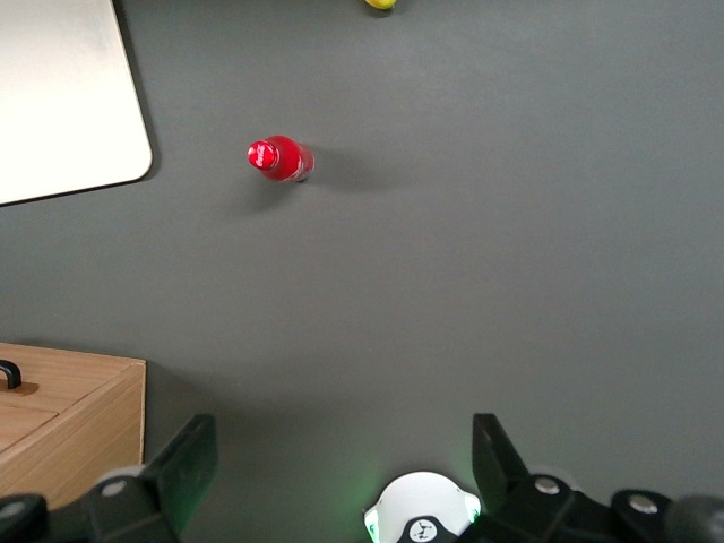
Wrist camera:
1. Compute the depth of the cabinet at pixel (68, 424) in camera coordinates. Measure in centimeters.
about 49.9 cm
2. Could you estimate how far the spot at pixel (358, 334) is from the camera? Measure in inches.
about 26.0 in
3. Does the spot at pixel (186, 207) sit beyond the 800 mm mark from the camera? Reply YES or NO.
NO
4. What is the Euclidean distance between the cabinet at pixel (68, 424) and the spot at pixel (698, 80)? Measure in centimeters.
about 92.3 cm
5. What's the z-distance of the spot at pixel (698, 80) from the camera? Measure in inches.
about 23.6 in
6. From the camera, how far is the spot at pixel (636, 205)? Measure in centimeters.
about 62.9 cm
